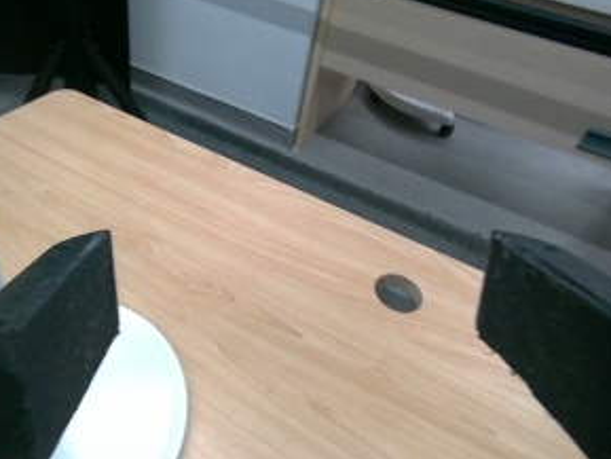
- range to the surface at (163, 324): 40.0 cm
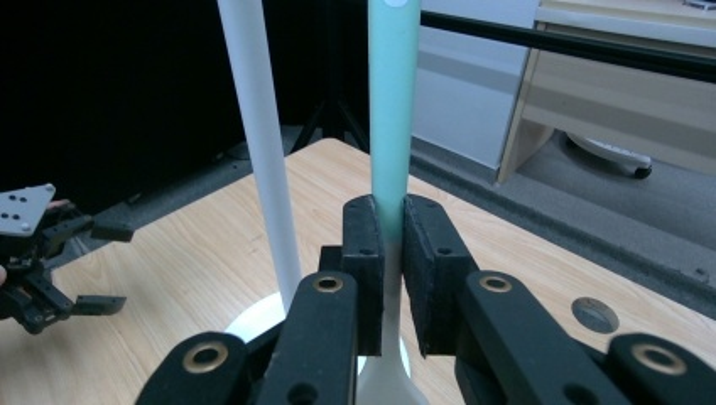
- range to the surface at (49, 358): 39.7 cm
